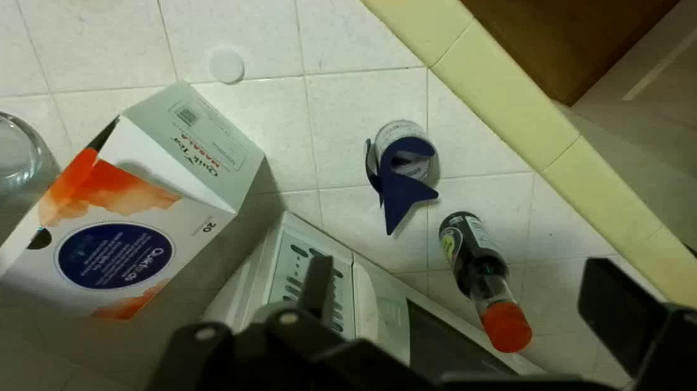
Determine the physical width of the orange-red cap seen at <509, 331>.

The orange-red cap seen at <509, 331> is roughly 3.0 cm across.

